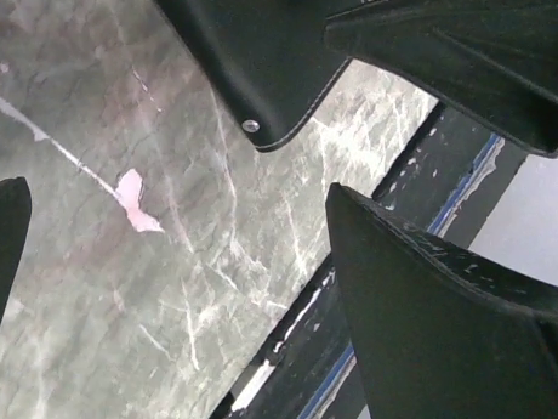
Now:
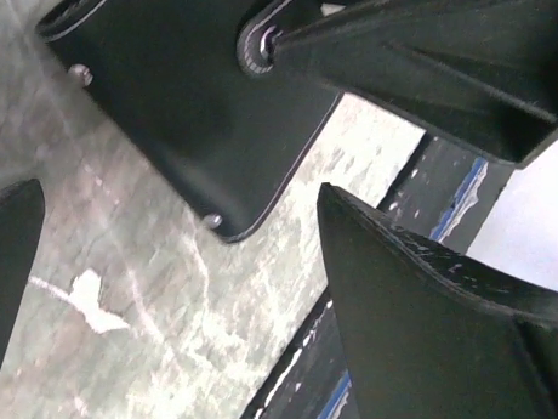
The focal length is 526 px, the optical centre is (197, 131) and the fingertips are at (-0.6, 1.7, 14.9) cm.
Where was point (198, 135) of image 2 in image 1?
[242, 43]
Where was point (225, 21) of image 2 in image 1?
out of view
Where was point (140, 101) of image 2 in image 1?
[194, 3]
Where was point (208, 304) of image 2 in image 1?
[235, 224]
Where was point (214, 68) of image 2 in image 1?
out of view
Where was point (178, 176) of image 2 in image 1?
[223, 77]
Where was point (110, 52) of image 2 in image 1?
out of view
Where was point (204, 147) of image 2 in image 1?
[247, 53]
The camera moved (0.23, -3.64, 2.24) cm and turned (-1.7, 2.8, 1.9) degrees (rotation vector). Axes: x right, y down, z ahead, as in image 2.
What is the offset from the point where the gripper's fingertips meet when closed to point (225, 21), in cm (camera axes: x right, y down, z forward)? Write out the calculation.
In image 1: out of view, so can't triangulate
Depth by eye: about 16.3 cm
Right of the camera = (x - centre x) * depth / focal length = (225 - 197) * 16.3 / 526 = 0.9 cm
Down from the camera = (y - centre y) * depth / focal length = (21 - 131) * 16.3 / 526 = -3.4 cm
From the fingertips = (right, down, depth) - fingertips = (0.9, -3.4, 16.3) - (-0.6, 1.7, 14.9) = (1.5, -5.1, 1.4) cm
Between the fingers? no
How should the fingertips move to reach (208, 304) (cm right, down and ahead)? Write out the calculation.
In image 1: (235, 224)
Lens distortion: small
With the camera's turn undone = (235, 224) rotated by (1.7, -2.8, -1.9) degrees = (212, 207)
Parallax in y = 207 - 304 = -97 px
Pixels from centre = 207 - 131 = 76 px
Depth = (focal length * move down - pixels from centre * move ahead) / parallax = (526 * (-3.64) - 76 * 2.24) / (-97) = (-1914.64 - 170.24) / (-97) = -2084.88 / (-97) = 21.5 cm
Right of the camera = (x - centre x) * depth / focal length = (208 - 197) * 21.5 / 526 = 0.4 cm
Down from the camera = (y - centre y) * depth / focal length = (304 - 131) * 21.5 / 526 = 7.1 cm
From the fingertips = (right, down, depth) - fingertips = (0.4, 7.1, 21.5) - (-0.6, 1.7, 14.9) = (1.0, 5.4, 6.6) cm
Between the fingers? no
